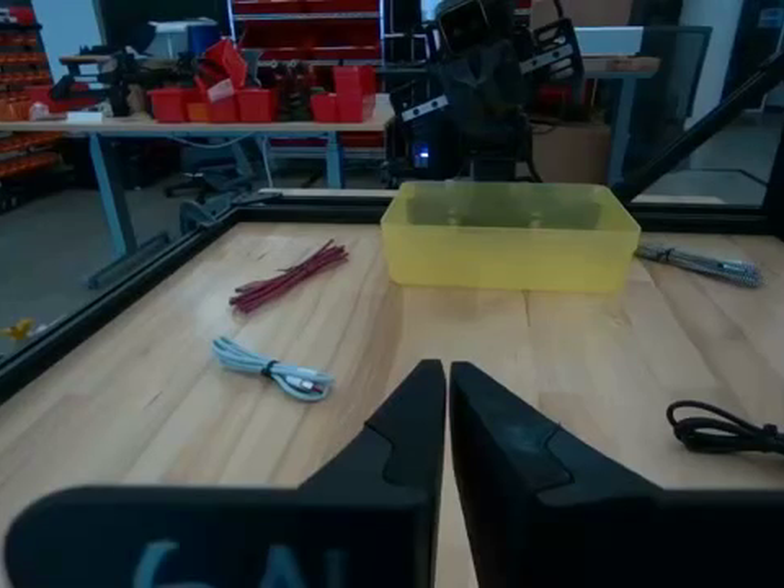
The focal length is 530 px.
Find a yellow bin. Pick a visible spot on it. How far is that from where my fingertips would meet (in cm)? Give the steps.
Where the fingertips would meet: at (454, 391), depth ≈ 11.0 cm
Yellow bin: at (476, 234), depth ≈ 52.0 cm
Forward = object depth - fingertip depth = 52.0 - 11.0 = 41.0 cm
Right of the fingertips ≈ 5.9 cm
Down from the fingertips ≈ -8.3 cm
Distance = √(forward² + right² + down²) = √(41.0² + 5.9² + (-8.3)²) = 42.2 cm
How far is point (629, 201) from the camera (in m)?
0.688
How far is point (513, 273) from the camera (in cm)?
53.7
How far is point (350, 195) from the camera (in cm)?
87.7
